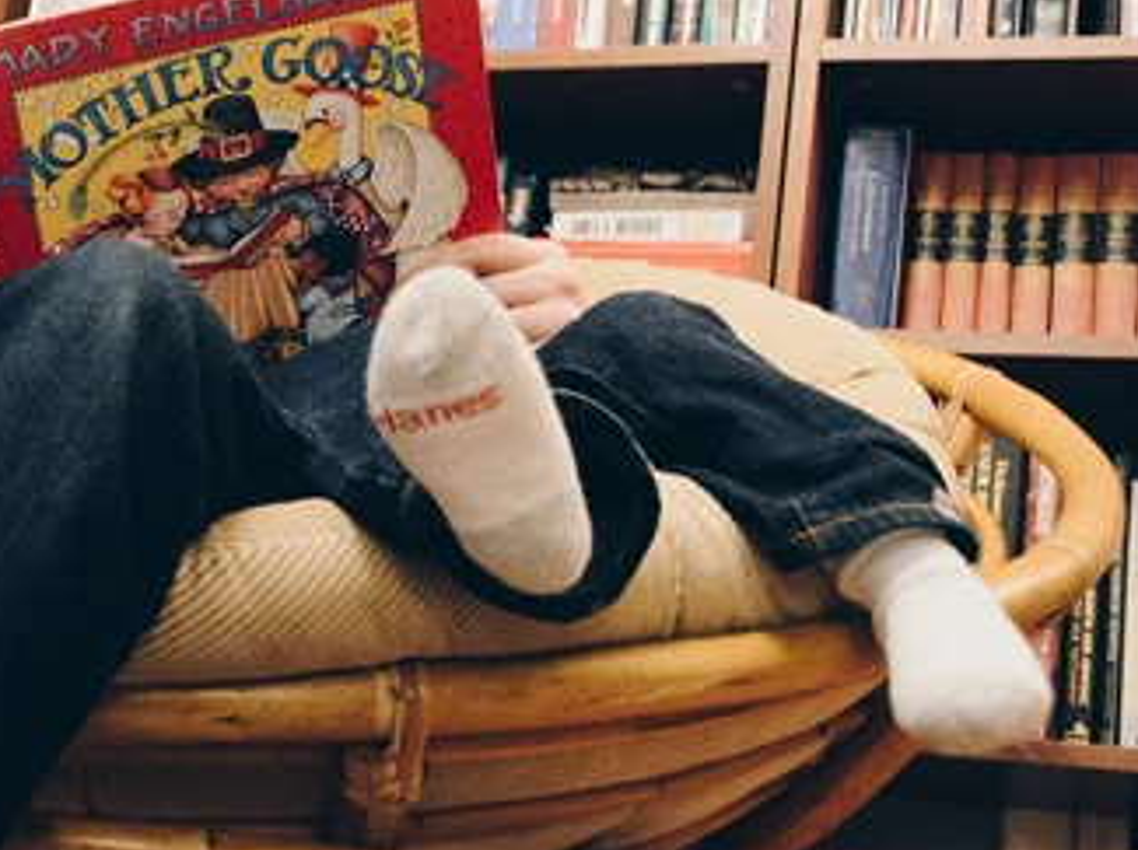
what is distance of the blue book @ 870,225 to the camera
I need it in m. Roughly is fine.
That's 3.1 m.
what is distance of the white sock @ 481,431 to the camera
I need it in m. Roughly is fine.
That's 1.7 m.
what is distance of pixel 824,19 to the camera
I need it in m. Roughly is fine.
That's 3.1 m.
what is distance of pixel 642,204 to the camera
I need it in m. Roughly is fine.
That's 3.3 m.
